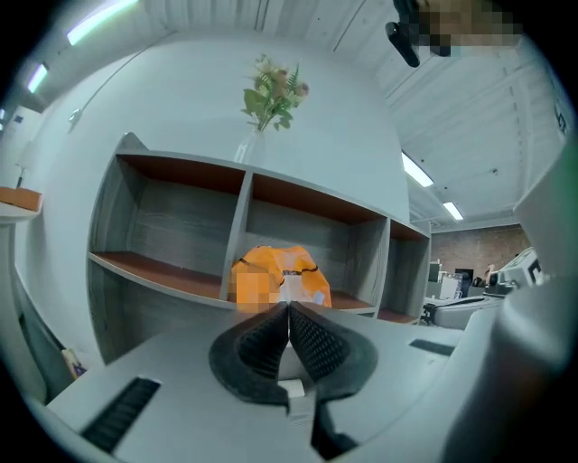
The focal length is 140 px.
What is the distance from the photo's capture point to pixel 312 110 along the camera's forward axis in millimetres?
413

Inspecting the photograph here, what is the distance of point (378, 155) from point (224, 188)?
0.608 meters

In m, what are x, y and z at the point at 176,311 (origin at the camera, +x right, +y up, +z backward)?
(-0.282, -0.198, -0.252)

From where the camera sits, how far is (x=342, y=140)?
0.430 metres

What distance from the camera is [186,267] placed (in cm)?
26.9

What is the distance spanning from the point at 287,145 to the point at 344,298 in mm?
453

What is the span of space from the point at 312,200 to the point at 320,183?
138mm

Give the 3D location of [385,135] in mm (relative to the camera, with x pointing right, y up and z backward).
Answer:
(485, 493, -522)

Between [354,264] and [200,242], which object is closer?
[200,242]

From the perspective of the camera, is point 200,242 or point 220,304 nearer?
point 220,304

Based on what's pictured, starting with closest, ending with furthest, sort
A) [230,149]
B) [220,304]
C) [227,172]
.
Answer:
1. [220,304]
2. [227,172]
3. [230,149]

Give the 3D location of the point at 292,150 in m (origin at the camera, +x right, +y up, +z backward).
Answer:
(0.007, 0.243, -0.371)

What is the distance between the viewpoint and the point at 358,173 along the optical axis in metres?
0.431

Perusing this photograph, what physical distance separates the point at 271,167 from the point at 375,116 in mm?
700

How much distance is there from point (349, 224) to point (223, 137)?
1.491 feet

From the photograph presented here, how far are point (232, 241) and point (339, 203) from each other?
215 millimetres

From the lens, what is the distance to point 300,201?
29.4cm

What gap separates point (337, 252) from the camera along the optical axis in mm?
375

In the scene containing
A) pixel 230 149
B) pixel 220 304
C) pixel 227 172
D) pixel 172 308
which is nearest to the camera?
pixel 220 304

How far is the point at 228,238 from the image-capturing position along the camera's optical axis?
301mm

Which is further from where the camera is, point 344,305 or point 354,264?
point 354,264

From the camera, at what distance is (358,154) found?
0.444 m

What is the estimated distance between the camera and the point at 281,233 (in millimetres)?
337
